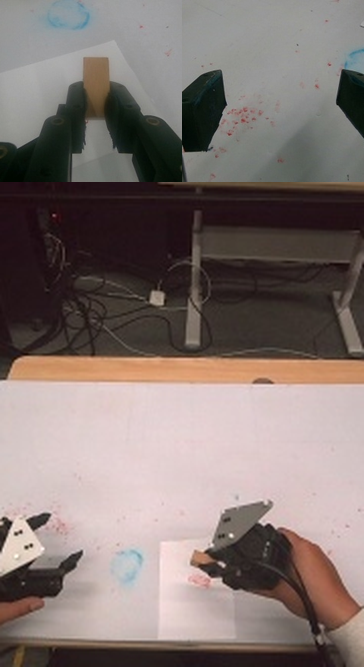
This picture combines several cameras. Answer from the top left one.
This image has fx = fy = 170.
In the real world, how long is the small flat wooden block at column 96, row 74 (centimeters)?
Along its longest axis, the small flat wooden block at column 96, row 74 measures 3.5 cm.
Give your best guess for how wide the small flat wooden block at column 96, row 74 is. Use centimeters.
The physical width of the small flat wooden block at column 96, row 74 comes out to 1.5 cm.
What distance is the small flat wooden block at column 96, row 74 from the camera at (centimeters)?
The camera sees the small flat wooden block at column 96, row 74 at a depth of 9.7 cm.
